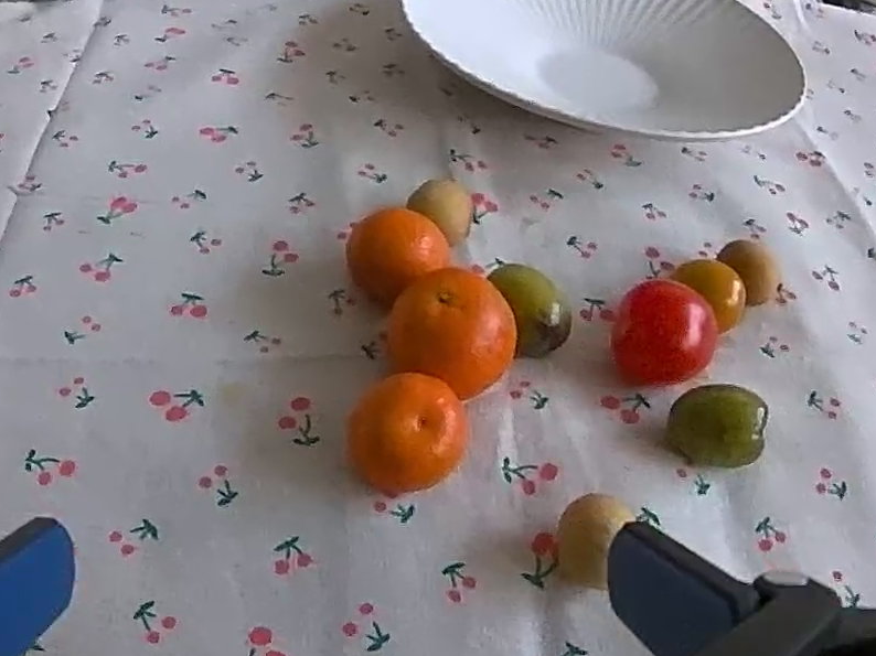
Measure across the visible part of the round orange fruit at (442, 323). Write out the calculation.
True span ≈ 4.2 cm
Edge pixels: (395, 303), (514, 354)
Span in pixels = sqrt((514 - 395)^2 + (354 - 303)^2) = 129 px
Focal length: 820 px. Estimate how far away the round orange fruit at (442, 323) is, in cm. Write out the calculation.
Distance from the camera = focal length * true span / span in pixels = 820 * 4.2 / 129 = 26.7 cm
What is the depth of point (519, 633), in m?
0.219
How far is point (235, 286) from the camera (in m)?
0.312
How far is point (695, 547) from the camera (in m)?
0.236
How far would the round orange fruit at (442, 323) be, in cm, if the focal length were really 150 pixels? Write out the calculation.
Distance from the camera = focal length * true span / span in pixels = 150 * 4.2 / 129 = 4.9 cm
